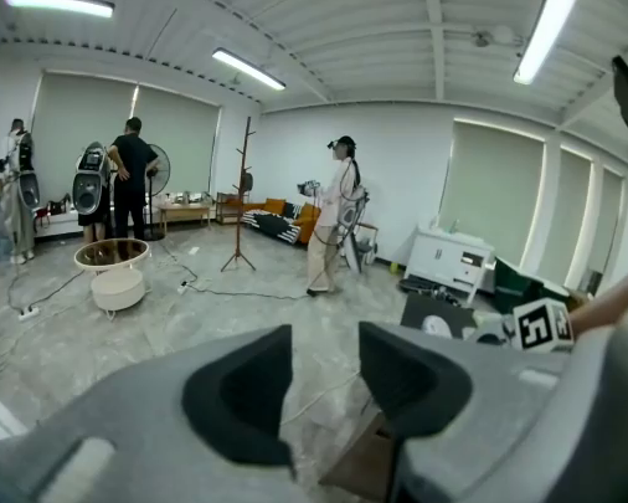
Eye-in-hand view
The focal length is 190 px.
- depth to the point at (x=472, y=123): 1.8 m
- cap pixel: (x=345, y=142)
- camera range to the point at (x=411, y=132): 2.3 m
